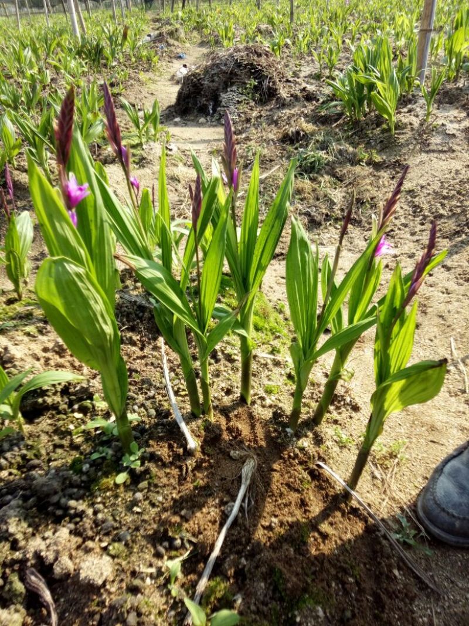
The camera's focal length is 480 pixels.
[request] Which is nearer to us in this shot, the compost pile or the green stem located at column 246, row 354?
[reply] The green stem.
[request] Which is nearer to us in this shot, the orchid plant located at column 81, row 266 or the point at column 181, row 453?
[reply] The orchid plant located at column 81, row 266.
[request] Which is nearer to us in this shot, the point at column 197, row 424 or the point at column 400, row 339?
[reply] The point at column 400, row 339.
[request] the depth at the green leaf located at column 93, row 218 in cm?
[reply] 49.0 centimetres.
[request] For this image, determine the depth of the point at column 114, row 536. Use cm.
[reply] 54.4 centimetres.
